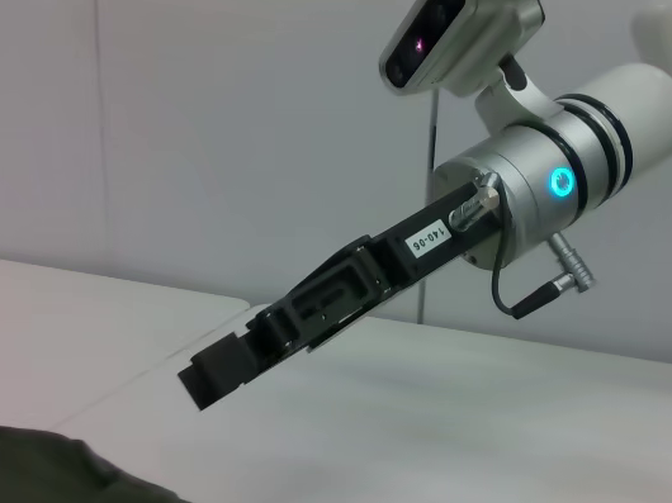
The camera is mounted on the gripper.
**Question:** Tell me which of pixel <452, 336> and pixel <80, 393> sits nearer to the lens.
1) pixel <452, 336>
2) pixel <80, 393>
**Answer:** 2

**Question:** Tell me which of pixel <311, 414> and pixel <335, 235> sits nearer to the lens.
1) pixel <311, 414>
2) pixel <335, 235>
**Answer:** 1

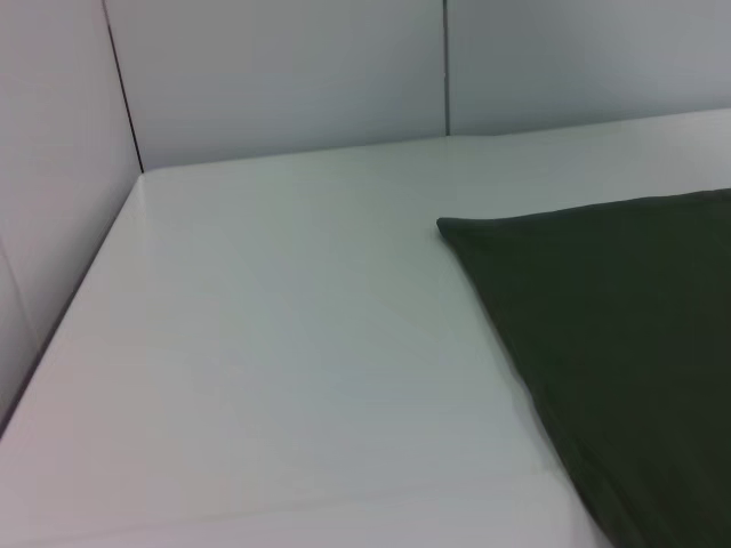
**Question:** Tell me which of pixel <113, 385> and pixel <635, 37> sits nearer to the lens.
1) pixel <113, 385>
2) pixel <635, 37>
**Answer:** 1

**Question:** Tell me which of pixel <706, 466> and pixel <706, 159> sits nearer to the lens.
1) pixel <706, 466>
2) pixel <706, 159>
**Answer:** 1

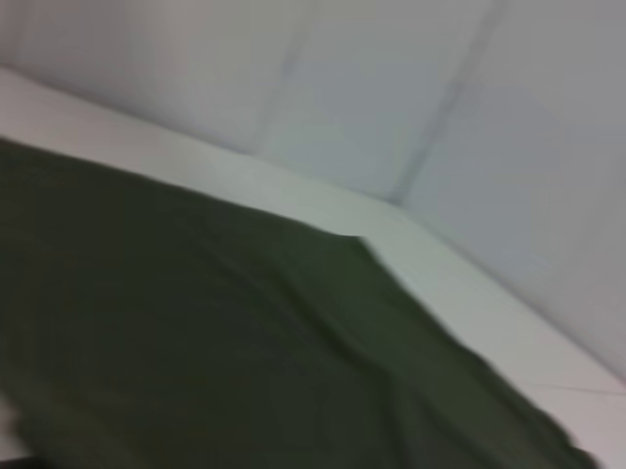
**Question:** Tell me which of pixel <244, 340> and pixel <529, 32> sits nearer to the lens.
1) pixel <244, 340>
2) pixel <529, 32>
**Answer:** 1

**Question:** Tell me which of pixel <232, 89> and pixel <166, 398> sits nearer to the lens.
1) pixel <166, 398>
2) pixel <232, 89>
**Answer:** 1

